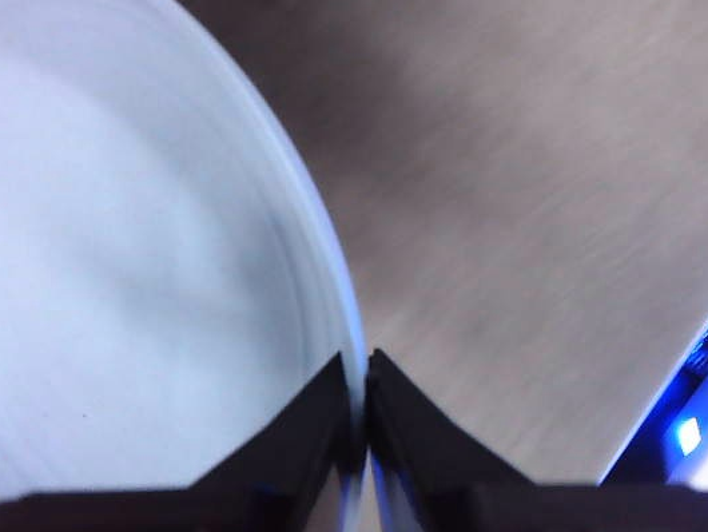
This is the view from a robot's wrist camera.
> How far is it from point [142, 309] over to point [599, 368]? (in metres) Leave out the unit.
0.205
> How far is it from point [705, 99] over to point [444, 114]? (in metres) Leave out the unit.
0.113
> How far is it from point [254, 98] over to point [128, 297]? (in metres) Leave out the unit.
0.078
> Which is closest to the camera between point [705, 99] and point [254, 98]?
point [254, 98]
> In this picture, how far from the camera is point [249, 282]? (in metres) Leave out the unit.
0.152
